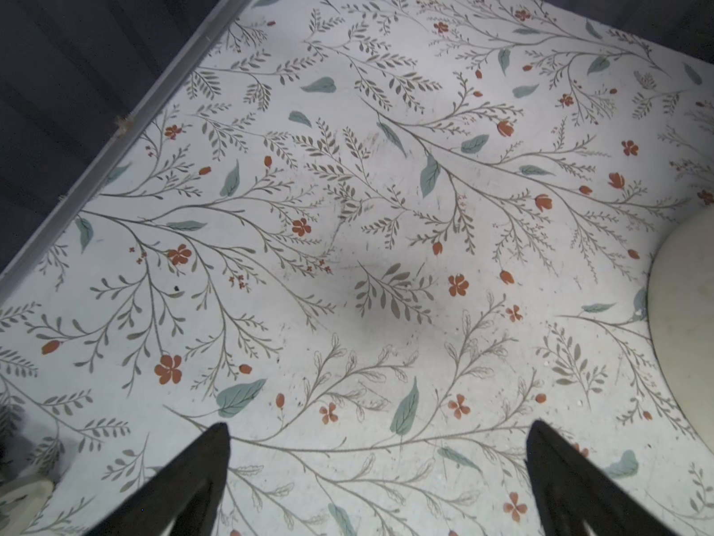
**Looking at this photo, would you say pixel (246, 292) is nearer to the camera than pixel (281, 508)? (yes/no)**
No

**What is the distance between the camera and pixel (65, 165)?**
29.2 cm

**Check if pixel (303, 228) is closer to camera than pixel (101, 149). (yes/no)**
Yes

**Tell me the distance between the camera and pixel (433, 81).**
28.2 cm

**What distance separates pixel (19, 461) from the camera?**
19.4 cm

**Could you work out the distance between pixel (281, 508) and pixel (303, 228)?**
17.2 cm

